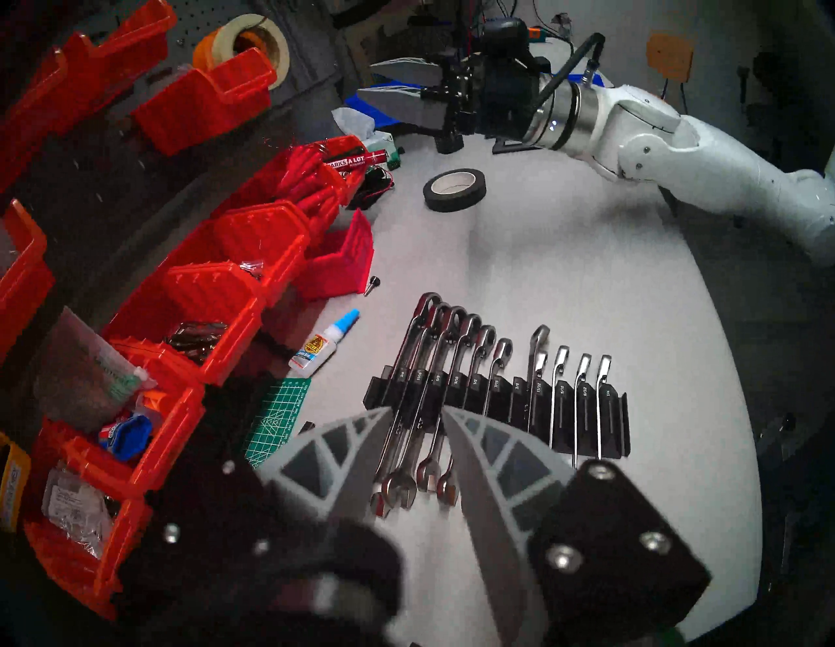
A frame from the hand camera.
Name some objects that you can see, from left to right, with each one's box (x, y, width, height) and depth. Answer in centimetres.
- red plastic bin: [62, 339, 143, 160], 23.5 cm
- red plastic bin: [103, 263, 162, 122], 30.9 cm
- red plastic bin: [132, 48, 145, 108], 28.2 cm
- red plastic bin: [165, 201, 145, 107], 37.1 cm
- beige tape roll: [211, 14, 79, 76], 39.4 cm
- green cutting mat: [245, 378, 66, 90], 34.2 cm
- white glue bottle: [288, 309, 71, 69], 37.2 cm
- red plastic bin: [293, 209, 81, 92], 41.2 cm
- silver wrench: [374, 301, 76, 182], 34.1 cm
- silver wrench: [381, 306, 85, 203], 23.9 cm
- silver wrench: [416, 314, 65, 177], 24.7 cm
- silver wrench: [436, 325, 60, 181], 23.4 cm
- silver wrench: [549, 345, 20, 104], 29.4 cm

